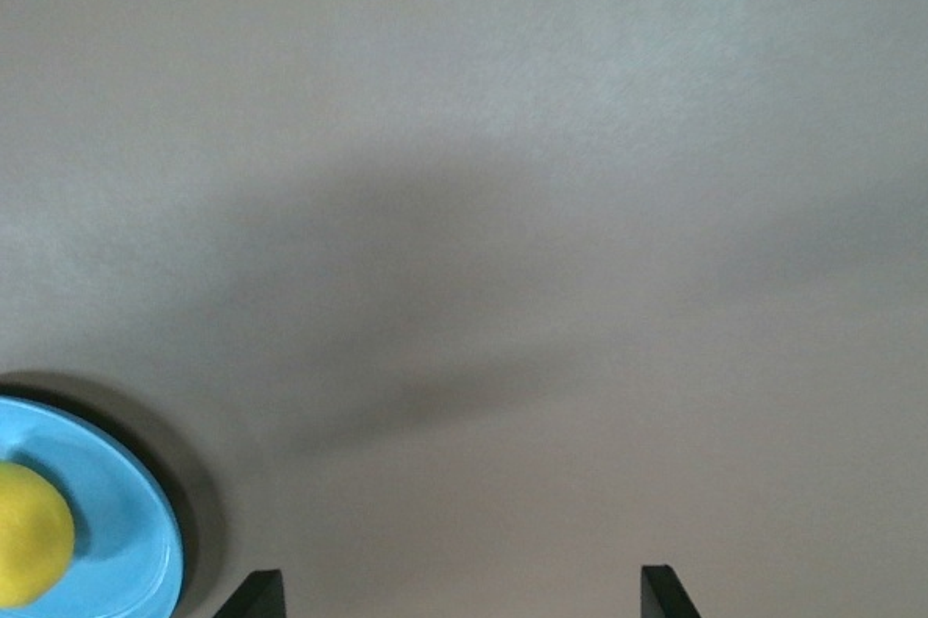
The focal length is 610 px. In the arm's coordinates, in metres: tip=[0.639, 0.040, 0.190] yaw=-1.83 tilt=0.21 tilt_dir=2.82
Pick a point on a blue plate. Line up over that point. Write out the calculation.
Blue plate: at (116, 595)
Spot straight below the gripper: (486, 348)
Gap right in the image ≈ -0.246 m
Gap up in the image ≈ -0.166 m
Image right, in the arm's axes = (cos(yaw), sin(yaw)) = (cos(-1.83), sin(-1.83)) = (-0.256, -0.967)
Image up, in the arm's axes = (-sin(yaw), cos(yaw)) = (0.967, -0.256)
Move = gap right × image right + gap up × image up = -0.246 × (-0.256, -0.967) + (-0.166) × (0.967, -0.256) = (-0.098, 0.280) m
New position = tip + move = (0.639, 0.040) + (-0.098, 0.280) = (0.541, 0.320) m
Distance to move = √((-0.098)² + 0.280²) = 0.297 m
Lined up before the move (within 0.02 m)? 0.297 ≥ 0.02, so no
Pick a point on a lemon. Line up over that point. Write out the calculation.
Lemon: at (36, 520)
Spot straight below the gripper: (486, 348)
Gap right in the image ≈ -0.254 m
Gap up in the image ≈ -0.087 m
Image right, in the arm's axes = (cos(yaw), sin(yaw)) = (cos(-1.83), sin(-1.83)) = (-0.256, -0.967)
Image up, in the arm's axes = (-sin(yaw), cos(yaw)) = (0.967, -0.256)
Move = gap right × image right + gap up × image up = -0.254 × (-0.256, -0.967) + (-0.087) × (0.967, -0.256) = (-0.019, 0.268) m
New position = tip + move = (0.639, 0.040) + (-0.019, 0.268) = (0.620, 0.308) m
Distance to move = √((-0.019)² + 0.268²) = 0.269 m
Lined up before the move (within 0.02 m)? 0.269 ≥ 0.02, so no
